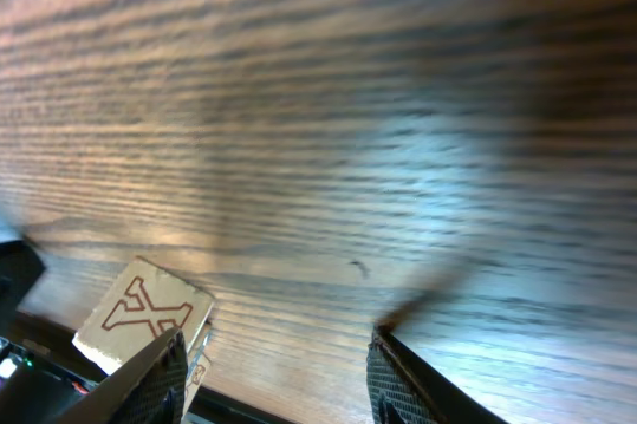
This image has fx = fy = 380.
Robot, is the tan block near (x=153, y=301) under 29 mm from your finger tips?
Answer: No
